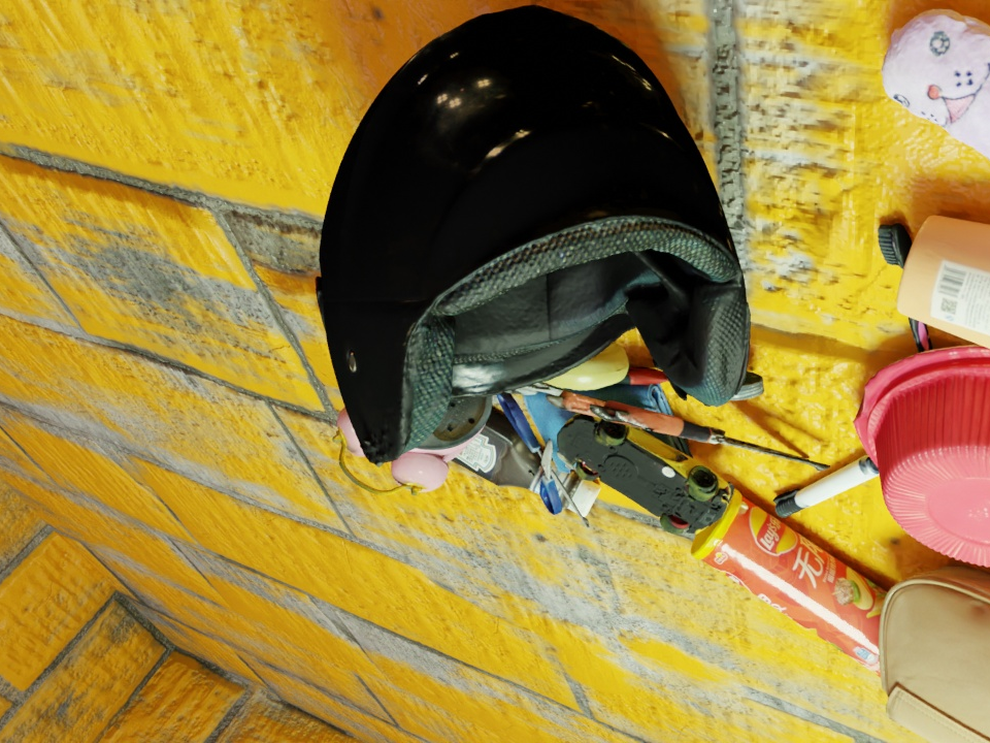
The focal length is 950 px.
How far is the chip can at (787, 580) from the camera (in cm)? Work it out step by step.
Edge pixels: (695, 534), (879, 651)
Real size across the line of sight ≈ 19.3 cm
Size in the image = √((879 - 695)² + (651 - 534)²) = 218 px
Depth = focal length × real size / size in the image = 950 × 19.3 / 218 = 84.1 cm
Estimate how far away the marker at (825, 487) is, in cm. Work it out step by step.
Edge pixels: (774, 510), (875, 464)
Real size across the line of sight ≈ 9.0 cm
Size in the image = √((875 - 774)² + (510 - 464)²) = 111 px
Depth = focal length × real size / size in the image = 950 × 9.0 / 111 = 77.0 cm
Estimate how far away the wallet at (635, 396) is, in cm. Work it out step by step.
Edge pixels: (535, 429), (671, 412)
Real size across the line of sight ≈ 12.1 cm
Size in the image = √((671 - 535)² + (429 - 412)²) = 137 px
Depth = focal length × real size / size in the image = 950 × 12.1 / 137 = 83.9 cm
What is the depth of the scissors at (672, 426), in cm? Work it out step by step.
Edge pixels: (550, 395), (826, 465)
Real size across the line of sight ≈ 21.3 cm
Size in the image = √((826 - 550)² + (465 - 395)²) = 285 px
Depth = focal length × real size / size in the image = 950 × 21.3 / 285 = 71.0 cm
